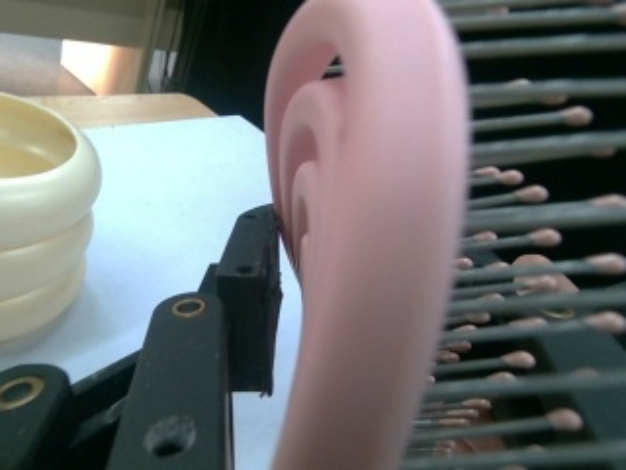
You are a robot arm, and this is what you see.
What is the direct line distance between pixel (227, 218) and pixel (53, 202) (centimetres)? My estimate is 20.6 cm.
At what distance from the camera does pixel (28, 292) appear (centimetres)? That's 20.7 cm.
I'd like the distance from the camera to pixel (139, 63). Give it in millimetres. Maybe 1696 mm.
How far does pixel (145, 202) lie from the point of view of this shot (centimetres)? Maybe 35.7 cm.
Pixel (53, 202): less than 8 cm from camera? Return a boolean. False
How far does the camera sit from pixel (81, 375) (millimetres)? 223 mm or so.
